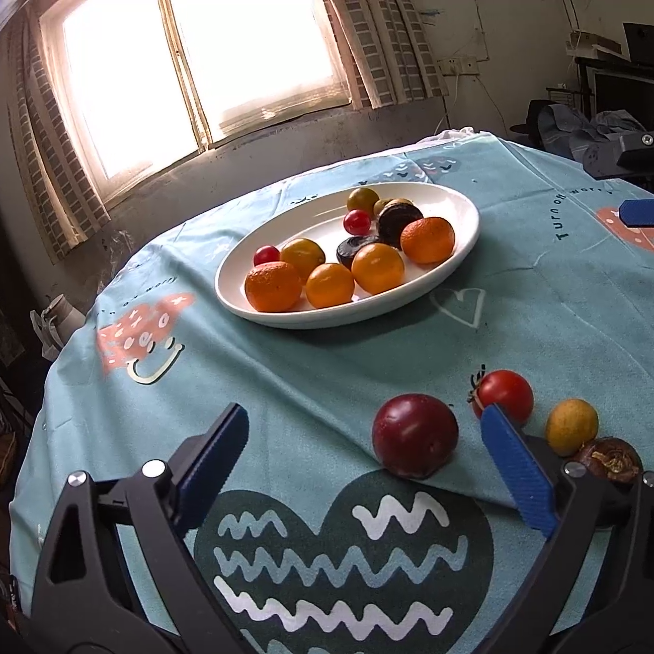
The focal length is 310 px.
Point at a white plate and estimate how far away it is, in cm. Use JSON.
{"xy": [317, 219], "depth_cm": 36.8}
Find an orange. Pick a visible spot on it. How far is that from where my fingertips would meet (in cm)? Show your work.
Where the fingertips would meet: pixel (363, 399), depth ~ 13.1 cm
Orange: pixel (331, 284), depth ~ 21.4 cm
Forward = object depth - fingertip depth = 21.4 - 13.1 = 8.3 cm
Right of the fingertips ~ -2.2 cm
Down from the fingertips ~ -5.9 cm
Distance = sqrt(forward**2 + right**2 + down**2) = sqrt(8.3**2 + (-2.2)**2 + (-5.9)**2) = 10.4 cm
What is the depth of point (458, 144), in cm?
54.8
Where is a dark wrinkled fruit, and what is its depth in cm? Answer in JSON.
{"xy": [610, 466], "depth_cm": 8.7}
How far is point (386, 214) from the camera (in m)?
0.259
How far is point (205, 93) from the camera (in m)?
0.758
